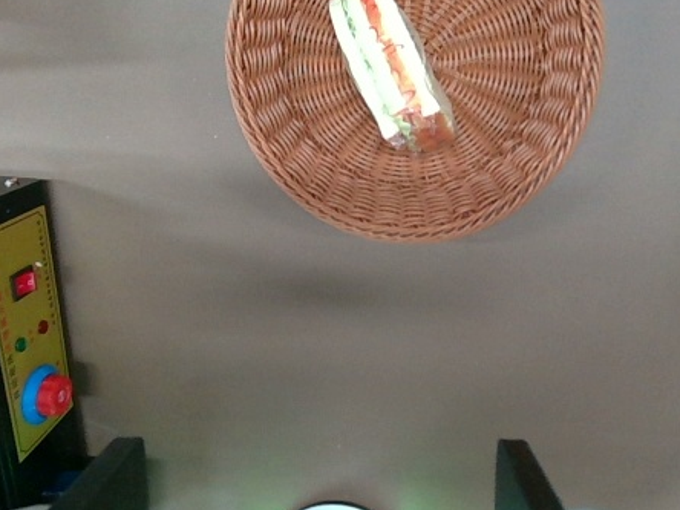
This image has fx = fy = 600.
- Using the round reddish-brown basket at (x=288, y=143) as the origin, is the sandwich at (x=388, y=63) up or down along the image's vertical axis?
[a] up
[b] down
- a
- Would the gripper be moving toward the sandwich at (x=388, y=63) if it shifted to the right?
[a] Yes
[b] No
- a
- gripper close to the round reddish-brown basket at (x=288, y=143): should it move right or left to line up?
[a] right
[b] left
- b
